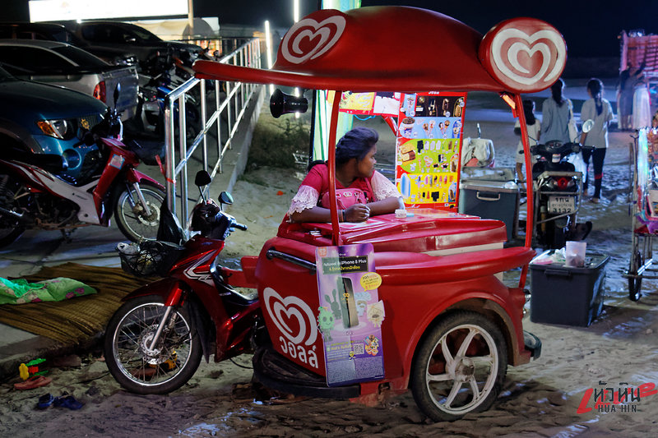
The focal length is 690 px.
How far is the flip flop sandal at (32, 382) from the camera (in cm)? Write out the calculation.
Opposite edges: (14, 388), (51, 378)
Real size ≈ 25.0 cm
Size in the image = √((51 - 14)² + (388 - 378)²) = 38 px
Depth = focal length · real size / size in the image = 690 · 25.0 / 38 = 453.9 cm
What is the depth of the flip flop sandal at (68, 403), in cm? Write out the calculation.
Opposite edges: (54, 399), (83, 405)
Real size ≈ 18.0 cm
Size in the image = √((83 - 54)² + (405 - 399)²) = 30 px
Depth = focal length · real size / size in the image = 690 · 18.0 / 30 = 414.0 cm
